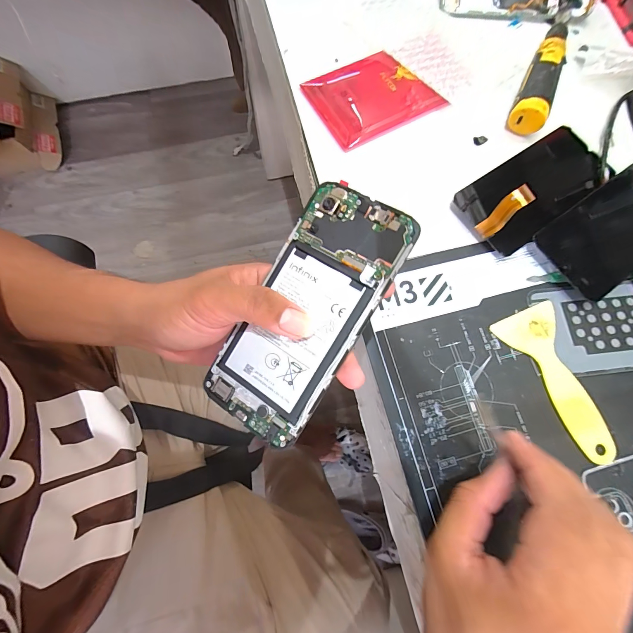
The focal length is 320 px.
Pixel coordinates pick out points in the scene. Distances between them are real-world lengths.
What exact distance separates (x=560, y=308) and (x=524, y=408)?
0.300ft

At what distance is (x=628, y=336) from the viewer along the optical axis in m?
0.26

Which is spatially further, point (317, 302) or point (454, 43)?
point (454, 43)

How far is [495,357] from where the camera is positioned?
0.26 meters

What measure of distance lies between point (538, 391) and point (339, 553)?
363mm

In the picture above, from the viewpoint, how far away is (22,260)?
257 mm

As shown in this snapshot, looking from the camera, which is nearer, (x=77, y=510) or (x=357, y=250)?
(x=357, y=250)

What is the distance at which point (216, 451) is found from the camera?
505 millimetres

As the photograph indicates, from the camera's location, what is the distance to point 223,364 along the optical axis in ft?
0.69

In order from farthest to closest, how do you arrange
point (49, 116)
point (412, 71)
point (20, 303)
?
point (49, 116) > point (412, 71) > point (20, 303)

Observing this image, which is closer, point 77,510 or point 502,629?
point 502,629

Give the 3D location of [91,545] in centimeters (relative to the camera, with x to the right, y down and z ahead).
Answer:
(-18.8, 19.1, 26.6)

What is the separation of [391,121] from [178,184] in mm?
1063

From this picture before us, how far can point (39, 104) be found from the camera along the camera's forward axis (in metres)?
1.03

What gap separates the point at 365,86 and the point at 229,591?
569 mm

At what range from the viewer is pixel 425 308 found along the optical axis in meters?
0.26

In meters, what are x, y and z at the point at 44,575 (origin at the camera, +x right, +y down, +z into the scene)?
(-0.201, 0.192, 0.237)

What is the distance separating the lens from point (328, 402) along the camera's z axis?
0.99m

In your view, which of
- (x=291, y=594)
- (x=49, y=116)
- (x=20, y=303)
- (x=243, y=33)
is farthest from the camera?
(x=49, y=116)

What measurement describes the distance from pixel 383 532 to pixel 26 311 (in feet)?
3.07

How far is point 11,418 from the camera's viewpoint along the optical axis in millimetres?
211

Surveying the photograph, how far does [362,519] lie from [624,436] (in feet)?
2.69

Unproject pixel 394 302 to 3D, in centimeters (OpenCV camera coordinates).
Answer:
(6.4, -1.1, 26.4)
